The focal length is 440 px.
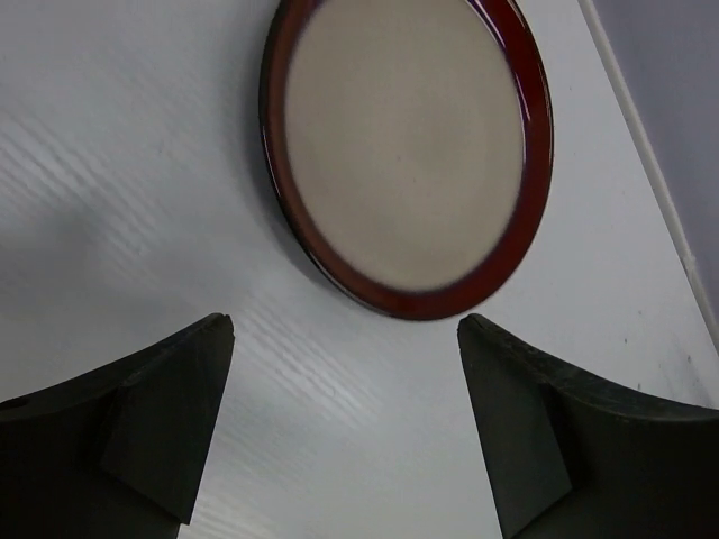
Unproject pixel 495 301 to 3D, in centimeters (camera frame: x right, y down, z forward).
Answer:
(9.3, 1.8, 30.6)

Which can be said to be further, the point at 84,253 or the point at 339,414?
the point at 339,414

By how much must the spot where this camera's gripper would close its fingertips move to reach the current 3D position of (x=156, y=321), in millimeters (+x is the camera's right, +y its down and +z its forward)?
(-80, 3, 34)

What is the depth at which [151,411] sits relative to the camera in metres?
0.095

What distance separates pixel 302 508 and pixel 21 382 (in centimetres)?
14.5

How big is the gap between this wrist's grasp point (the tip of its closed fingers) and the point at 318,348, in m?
0.085

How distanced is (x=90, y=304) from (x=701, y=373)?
0.633 m

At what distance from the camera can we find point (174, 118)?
183mm

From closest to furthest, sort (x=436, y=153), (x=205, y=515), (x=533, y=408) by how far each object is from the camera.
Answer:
(x=533, y=408)
(x=205, y=515)
(x=436, y=153)

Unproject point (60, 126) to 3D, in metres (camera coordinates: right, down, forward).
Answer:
(-0.112, -0.055, 0.161)

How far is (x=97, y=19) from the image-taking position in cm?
16.5

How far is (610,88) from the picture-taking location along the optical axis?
1.229 ft

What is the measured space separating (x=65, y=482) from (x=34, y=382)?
0.396ft

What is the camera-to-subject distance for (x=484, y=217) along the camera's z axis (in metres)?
0.285

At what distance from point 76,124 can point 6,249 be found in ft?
0.172

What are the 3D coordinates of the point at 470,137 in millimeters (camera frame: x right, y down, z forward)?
(68, -87, 276)

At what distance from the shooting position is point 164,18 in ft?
0.583

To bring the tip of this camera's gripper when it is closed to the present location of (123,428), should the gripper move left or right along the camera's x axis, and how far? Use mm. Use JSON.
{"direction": "left", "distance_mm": 41}

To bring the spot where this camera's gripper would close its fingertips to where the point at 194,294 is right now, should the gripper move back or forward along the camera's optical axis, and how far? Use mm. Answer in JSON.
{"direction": "forward", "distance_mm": 43}

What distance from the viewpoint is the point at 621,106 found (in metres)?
0.405

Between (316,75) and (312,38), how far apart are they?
0.017 m

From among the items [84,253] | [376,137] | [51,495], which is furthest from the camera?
[376,137]

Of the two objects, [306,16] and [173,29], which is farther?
[306,16]

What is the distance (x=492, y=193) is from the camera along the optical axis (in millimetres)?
288

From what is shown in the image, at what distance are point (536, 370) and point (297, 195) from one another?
14.8 centimetres

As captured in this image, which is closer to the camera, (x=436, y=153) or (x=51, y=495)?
(x=51, y=495)

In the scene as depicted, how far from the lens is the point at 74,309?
167mm
